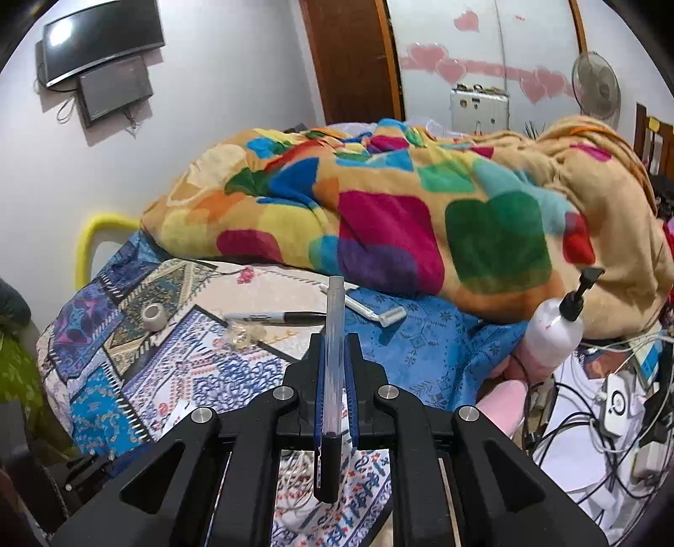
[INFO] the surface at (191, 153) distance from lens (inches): 50.4
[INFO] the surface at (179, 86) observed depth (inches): 40.3
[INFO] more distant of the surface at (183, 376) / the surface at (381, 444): surface at (183, 376)
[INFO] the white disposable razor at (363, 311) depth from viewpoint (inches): 10.5
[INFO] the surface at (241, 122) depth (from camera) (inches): 62.0
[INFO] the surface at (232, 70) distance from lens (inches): 51.8
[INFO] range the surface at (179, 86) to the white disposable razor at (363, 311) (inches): 65.5
